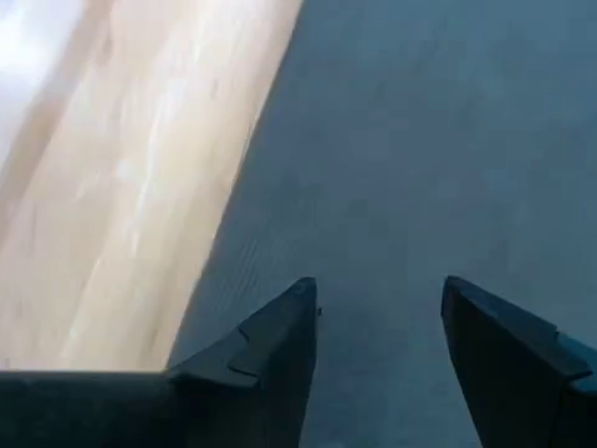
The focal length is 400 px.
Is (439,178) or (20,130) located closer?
(439,178)

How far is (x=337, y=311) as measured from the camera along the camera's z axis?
0.150 meters

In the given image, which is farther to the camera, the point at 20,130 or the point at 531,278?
the point at 20,130

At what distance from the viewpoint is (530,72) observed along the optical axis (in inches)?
6.20

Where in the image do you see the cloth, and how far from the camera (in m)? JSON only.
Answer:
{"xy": [491, 148], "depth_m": 0.153}

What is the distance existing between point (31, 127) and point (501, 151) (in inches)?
8.02

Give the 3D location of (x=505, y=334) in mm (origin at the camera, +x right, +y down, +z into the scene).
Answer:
(37, 20, 69)

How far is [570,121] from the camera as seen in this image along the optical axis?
0.150 m

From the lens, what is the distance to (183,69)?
0.185 m

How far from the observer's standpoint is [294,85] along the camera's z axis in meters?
0.174

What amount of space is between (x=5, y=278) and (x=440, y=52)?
0.204m

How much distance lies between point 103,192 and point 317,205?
92 mm

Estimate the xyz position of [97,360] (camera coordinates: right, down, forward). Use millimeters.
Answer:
(-77, 53, 161)

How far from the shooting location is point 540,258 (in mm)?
141

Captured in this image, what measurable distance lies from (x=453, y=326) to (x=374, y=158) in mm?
85

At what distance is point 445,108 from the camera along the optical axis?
160mm

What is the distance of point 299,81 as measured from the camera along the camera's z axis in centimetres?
17.4
